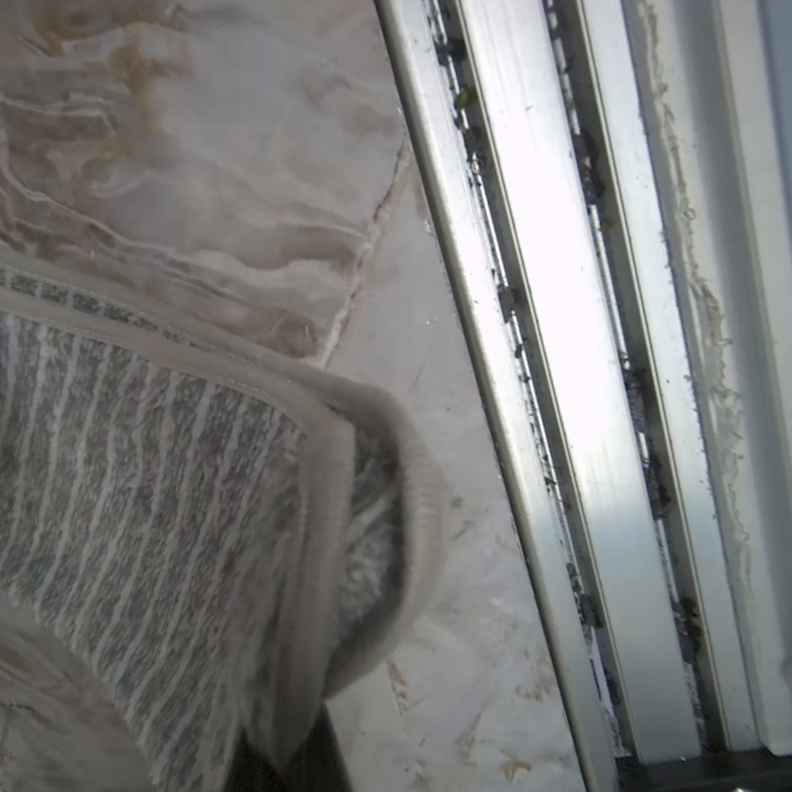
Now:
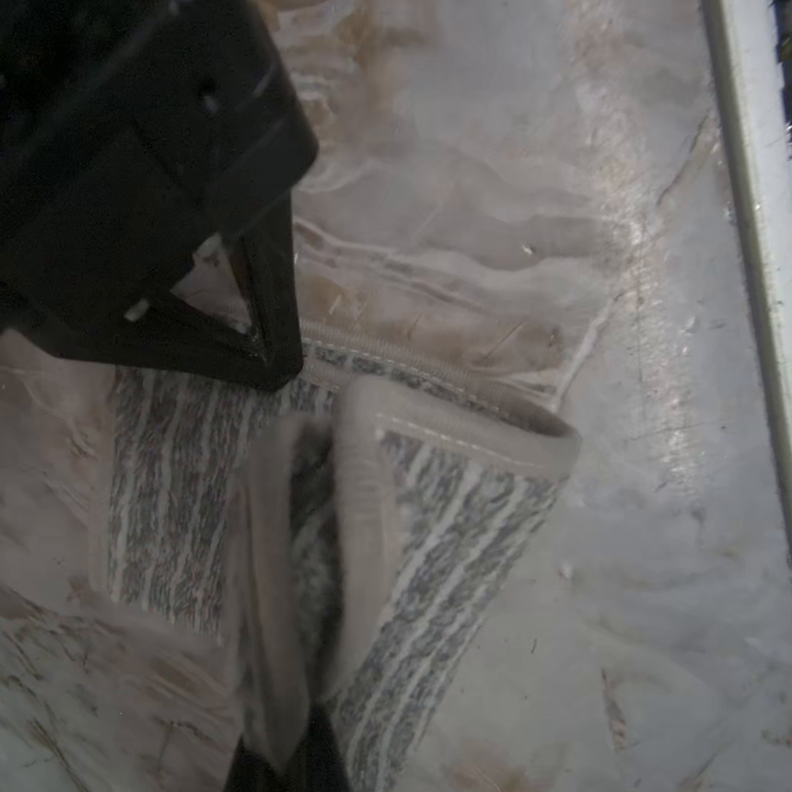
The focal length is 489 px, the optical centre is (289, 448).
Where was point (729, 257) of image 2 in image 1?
[435, 262]
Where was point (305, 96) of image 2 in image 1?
[88, 113]
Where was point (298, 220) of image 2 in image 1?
[91, 220]
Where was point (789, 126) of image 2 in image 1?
[473, 159]
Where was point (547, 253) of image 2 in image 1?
[294, 256]
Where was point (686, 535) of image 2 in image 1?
[432, 505]
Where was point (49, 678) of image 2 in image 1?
out of view
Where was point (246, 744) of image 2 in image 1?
on the gripper
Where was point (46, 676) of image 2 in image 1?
out of view
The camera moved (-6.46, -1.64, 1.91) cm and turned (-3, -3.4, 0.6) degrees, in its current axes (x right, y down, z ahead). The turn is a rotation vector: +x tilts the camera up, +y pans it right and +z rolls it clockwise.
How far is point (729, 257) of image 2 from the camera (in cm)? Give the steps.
In image 1: (435, 262)
Lens distortion: small, but non-square pixels can throw off triangulation
Estimated depth ~ 13.4 cm
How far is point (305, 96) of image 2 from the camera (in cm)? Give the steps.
In image 1: (88, 113)
Lens distortion: small, but non-square pixels can throw off triangulation
Estimated depth ~ 14.6 cm
